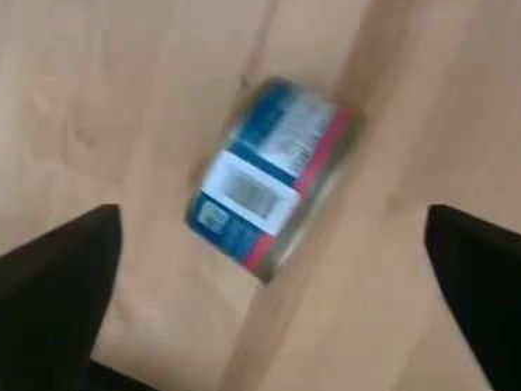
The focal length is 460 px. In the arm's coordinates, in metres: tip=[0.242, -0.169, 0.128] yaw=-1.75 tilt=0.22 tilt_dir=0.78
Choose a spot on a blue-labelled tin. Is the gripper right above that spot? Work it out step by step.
Blue-labelled tin: at (266, 193)
Spot straight below the gripper: (287, 161)
Error right in the picture ~ -0.008 m
Error up in the picture ~ -0.013 m
Picture right, in the arm's axes = (cos(yaw), sin(yaw)) = (cos(-1.75), sin(-1.75)) = (-0.178, -0.984)
Picture up, in the arm's axes = (-sin(yaw), cos(yaw)) = (0.984, -0.178)
Move = error right * picture right + error up * picture up = -0.008 * (-0.178, -0.984) + (-0.013) * (0.984, -0.178) = (-0.011, 0.010) m
Goal = tip + move = (0.242, -0.169) + (-0.011, 0.010) = (0.231, -0.159) m
Length of the move = sqrt((-0.011)**2 + 0.010**2) = 0.015 m
Lined up (within 0.02 m)? 0.015 < 0.02, so yes
